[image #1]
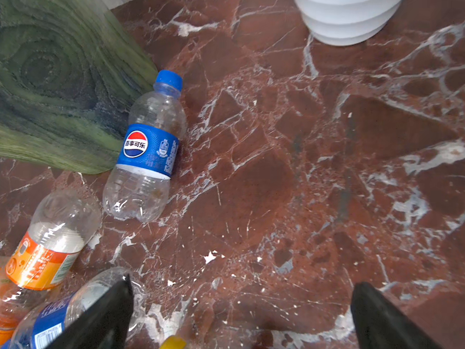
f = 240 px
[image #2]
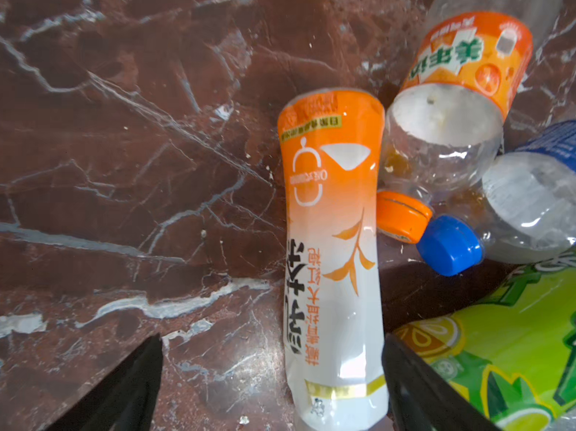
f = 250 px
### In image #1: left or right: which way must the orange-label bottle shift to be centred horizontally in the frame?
right

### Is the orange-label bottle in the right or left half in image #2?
right

